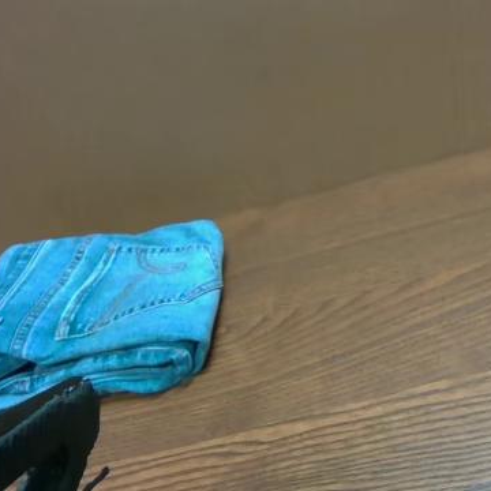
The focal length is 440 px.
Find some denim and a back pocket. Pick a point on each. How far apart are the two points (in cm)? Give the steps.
Denim: pixel (94, 308), depth ≈ 39.8 cm
Back pocket: pixel (145, 277), depth ≈ 41.8 cm
Offset in the image plane ≈ 4.7 cm
Depth offset = 41.8 - 39.8 = 2.0 cm
Straight-line distance = √(offset in the image plane² + depth offset²) = √(4.7² + 2.0²) = 5.1 cm
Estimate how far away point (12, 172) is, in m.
0.57
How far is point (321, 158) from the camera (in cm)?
59.6
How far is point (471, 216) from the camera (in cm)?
46.8
